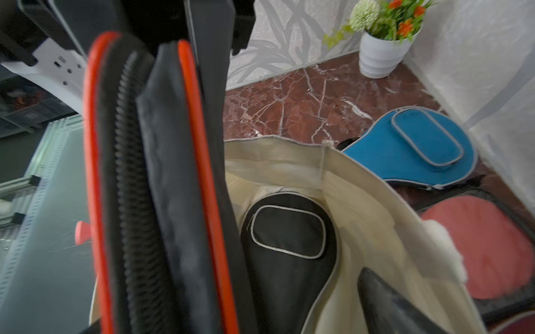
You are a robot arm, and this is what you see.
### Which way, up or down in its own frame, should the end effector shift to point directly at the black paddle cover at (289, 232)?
down

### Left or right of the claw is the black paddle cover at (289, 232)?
right

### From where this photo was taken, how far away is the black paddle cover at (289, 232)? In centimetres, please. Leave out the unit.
37.7

